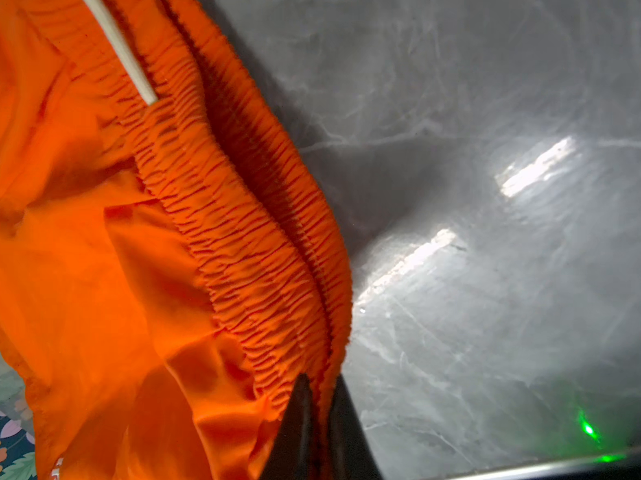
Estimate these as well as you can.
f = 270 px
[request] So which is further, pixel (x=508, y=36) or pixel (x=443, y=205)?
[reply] Pixel (x=443, y=205)
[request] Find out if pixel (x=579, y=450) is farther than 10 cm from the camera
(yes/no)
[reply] Yes
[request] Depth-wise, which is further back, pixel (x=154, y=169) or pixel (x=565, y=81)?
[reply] Pixel (x=154, y=169)
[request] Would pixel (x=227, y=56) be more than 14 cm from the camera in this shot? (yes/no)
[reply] No
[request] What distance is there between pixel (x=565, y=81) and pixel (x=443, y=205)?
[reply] 4.7 cm
